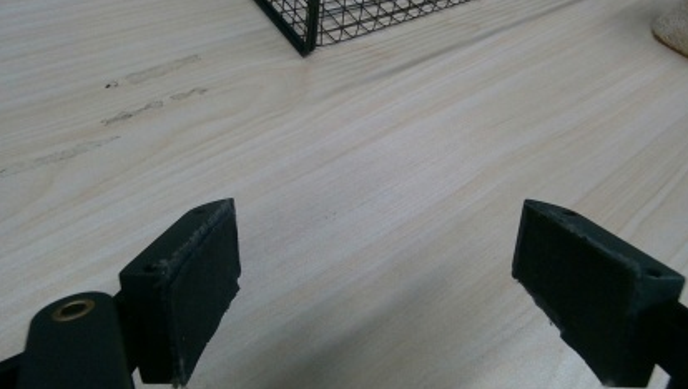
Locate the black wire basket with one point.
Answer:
(326,17)

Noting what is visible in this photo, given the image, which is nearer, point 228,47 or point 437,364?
point 437,364

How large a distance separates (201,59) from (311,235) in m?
0.127

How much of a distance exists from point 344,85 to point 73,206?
0.479 feet

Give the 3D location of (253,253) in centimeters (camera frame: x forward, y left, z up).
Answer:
(15.3, 3.8, -2.5)

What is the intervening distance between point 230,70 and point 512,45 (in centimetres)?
18.9

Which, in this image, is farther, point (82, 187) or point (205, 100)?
point (205, 100)

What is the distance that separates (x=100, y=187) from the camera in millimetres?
161

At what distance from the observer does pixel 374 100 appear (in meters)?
0.206

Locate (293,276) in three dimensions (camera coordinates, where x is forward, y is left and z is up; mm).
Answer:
(150, 21, -34)

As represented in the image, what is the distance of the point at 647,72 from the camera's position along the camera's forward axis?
25.0cm

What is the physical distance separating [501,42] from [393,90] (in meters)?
0.098

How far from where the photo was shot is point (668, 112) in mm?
231

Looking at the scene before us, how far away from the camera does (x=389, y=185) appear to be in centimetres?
17.8

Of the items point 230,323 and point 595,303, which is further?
point 230,323

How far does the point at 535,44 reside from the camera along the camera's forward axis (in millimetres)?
252

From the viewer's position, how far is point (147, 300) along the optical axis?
6.3cm

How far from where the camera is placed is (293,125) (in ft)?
0.625
